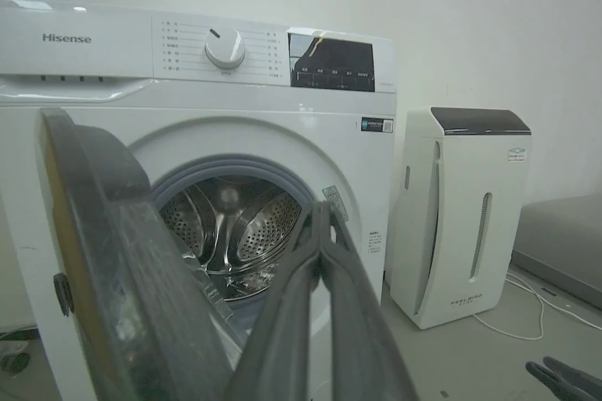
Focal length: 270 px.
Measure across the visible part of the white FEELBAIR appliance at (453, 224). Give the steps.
True size ≈ 74.6 cm
Edge pixels: (437, 324), (473, 109)
Size in pixels = √((473 - 437)² + (324 - 109)²) = 218 px
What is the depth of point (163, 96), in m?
0.384
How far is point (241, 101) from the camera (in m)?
0.420
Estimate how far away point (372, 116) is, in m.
0.490
